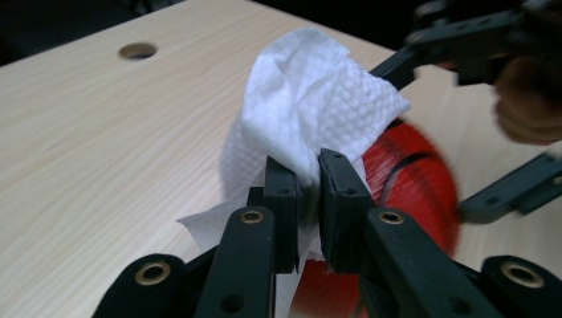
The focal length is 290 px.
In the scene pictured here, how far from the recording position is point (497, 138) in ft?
1.070

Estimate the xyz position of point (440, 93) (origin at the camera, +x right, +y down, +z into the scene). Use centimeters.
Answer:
(21.2, -8.7, 37.9)

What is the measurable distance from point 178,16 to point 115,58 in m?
0.149

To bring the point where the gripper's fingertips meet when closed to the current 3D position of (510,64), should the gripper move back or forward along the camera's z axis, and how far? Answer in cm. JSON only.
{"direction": "forward", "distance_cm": 5.1}

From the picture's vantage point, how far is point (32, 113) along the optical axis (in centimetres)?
29.8

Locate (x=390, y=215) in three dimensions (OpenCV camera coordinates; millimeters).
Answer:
(27, 14, 71)

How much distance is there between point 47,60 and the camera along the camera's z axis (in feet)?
1.194

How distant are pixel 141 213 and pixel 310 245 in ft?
0.587

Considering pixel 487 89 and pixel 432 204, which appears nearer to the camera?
pixel 432 204

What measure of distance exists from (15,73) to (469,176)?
1.708 ft

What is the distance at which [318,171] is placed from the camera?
9.7 centimetres

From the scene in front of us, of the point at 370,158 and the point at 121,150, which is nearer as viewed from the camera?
the point at 370,158

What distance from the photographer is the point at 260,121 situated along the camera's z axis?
8.8 cm

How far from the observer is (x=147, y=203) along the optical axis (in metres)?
0.237

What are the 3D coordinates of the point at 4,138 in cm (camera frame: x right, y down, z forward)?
(-26.3, -2.0, 27.2)

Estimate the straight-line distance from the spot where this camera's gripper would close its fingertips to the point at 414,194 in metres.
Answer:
0.044

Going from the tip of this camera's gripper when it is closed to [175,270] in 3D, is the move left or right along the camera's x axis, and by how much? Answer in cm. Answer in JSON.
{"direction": "left", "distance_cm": 3.1}

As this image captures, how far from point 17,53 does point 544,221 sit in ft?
3.557

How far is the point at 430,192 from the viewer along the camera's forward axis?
12.5cm

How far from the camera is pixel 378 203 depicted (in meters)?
0.104

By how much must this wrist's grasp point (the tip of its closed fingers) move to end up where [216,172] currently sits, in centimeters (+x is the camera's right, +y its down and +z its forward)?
(-6.8, 0.5, 14.9)

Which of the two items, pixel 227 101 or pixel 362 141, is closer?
pixel 362 141

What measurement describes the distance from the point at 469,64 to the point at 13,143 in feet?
1.237

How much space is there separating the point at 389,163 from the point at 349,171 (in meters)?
0.033

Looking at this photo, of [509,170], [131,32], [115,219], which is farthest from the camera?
[131,32]

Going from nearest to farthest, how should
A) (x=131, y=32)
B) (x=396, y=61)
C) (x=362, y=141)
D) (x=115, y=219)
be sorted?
(x=362, y=141) → (x=396, y=61) → (x=115, y=219) → (x=131, y=32)

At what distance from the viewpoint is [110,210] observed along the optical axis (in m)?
0.231
